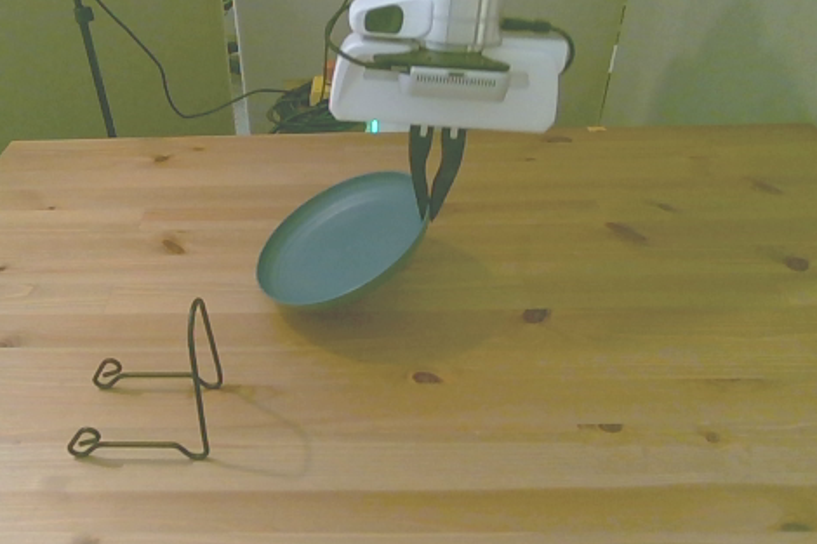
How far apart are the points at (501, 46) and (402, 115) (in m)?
0.101
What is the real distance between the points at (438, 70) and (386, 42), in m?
0.054
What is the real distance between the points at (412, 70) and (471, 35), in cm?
6.1
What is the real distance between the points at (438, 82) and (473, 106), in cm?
3.8
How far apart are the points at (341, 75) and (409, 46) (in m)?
0.062
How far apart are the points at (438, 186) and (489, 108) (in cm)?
8.7
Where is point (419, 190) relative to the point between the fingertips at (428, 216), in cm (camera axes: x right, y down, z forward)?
-1.2, -2.5, -2.3
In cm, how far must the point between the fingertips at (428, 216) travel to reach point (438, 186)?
3.8
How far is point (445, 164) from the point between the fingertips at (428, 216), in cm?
6.1
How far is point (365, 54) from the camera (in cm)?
57.3
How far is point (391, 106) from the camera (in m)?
0.595
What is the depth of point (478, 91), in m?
0.586
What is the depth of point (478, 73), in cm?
58.2
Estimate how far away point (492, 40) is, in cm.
55.6
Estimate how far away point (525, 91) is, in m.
0.584
